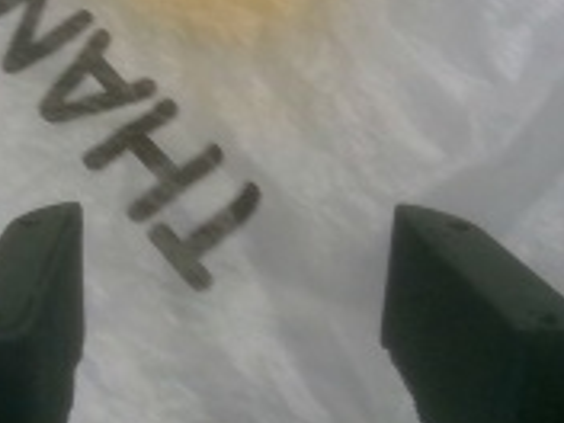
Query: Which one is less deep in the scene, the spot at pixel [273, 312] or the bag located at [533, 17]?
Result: The spot at pixel [273, 312] is in front.
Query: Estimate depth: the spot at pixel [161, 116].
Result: Maybe 185 mm.
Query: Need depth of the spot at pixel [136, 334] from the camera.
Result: The camera is 160 mm from the spot at pixel [136, 334].
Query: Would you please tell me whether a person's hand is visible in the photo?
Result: No, there is no person's hand visible in the photo.
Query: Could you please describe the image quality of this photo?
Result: The photo is somewhat blurry and low in detail.
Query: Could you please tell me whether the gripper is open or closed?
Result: The gripper is open, with a wide gap between its two fingers.
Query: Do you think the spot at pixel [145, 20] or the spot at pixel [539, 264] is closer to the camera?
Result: Going with the spot at pixel [539, 264].
